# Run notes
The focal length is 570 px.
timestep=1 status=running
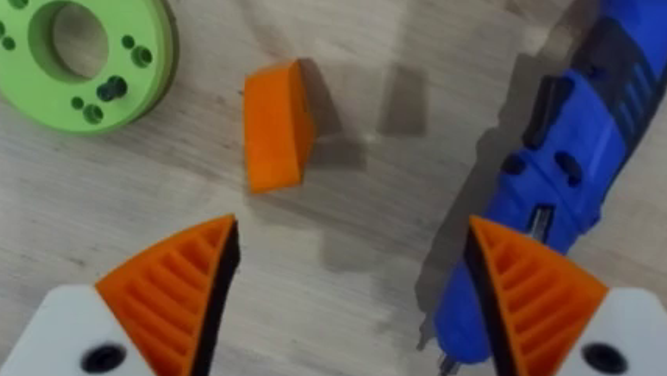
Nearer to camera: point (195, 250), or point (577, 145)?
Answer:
point (195, 250)
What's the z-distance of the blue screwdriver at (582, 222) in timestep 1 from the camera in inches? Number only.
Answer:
10.7
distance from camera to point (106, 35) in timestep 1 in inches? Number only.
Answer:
11.2
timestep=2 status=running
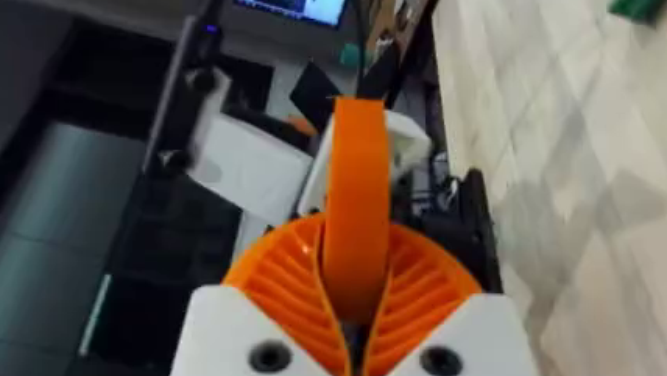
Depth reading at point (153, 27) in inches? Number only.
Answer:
147.3
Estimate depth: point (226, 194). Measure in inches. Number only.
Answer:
16.5
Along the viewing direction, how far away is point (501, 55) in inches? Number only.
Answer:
24.8
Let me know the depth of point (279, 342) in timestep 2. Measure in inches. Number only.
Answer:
4.5
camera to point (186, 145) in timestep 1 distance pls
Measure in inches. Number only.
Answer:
12.0
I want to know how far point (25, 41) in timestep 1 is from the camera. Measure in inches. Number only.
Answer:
10.6
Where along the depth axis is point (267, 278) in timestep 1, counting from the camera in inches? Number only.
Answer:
12.9
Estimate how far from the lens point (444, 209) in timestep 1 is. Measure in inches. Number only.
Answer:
12.2
